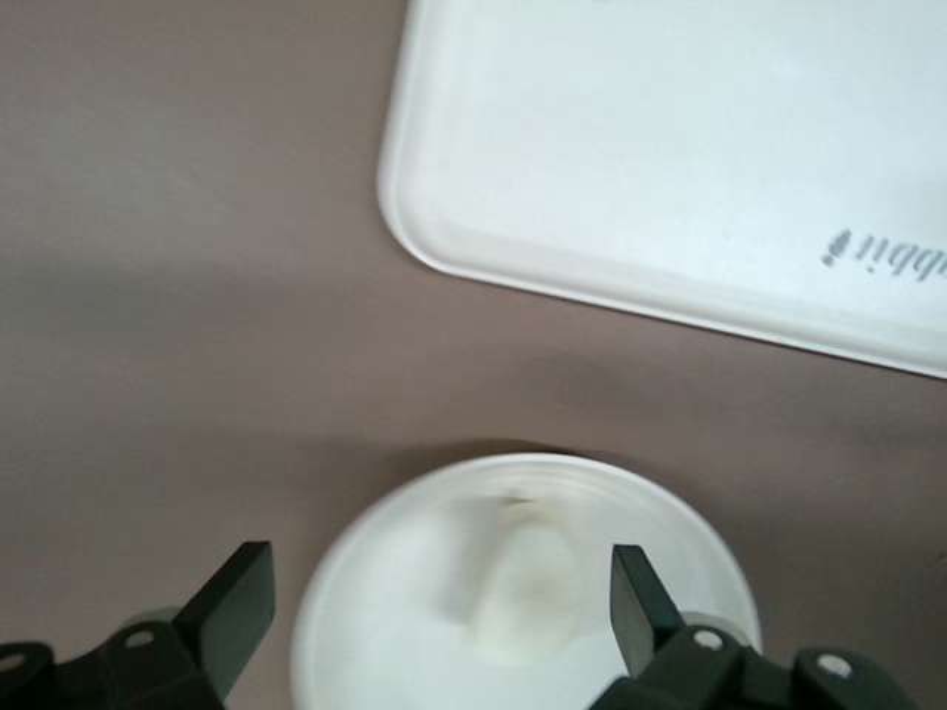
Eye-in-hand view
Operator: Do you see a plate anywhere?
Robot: Yep
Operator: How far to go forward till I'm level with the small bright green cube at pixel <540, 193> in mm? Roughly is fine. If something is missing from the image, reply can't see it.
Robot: can't see it
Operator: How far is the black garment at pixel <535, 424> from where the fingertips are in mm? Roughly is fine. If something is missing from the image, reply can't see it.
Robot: can't see it
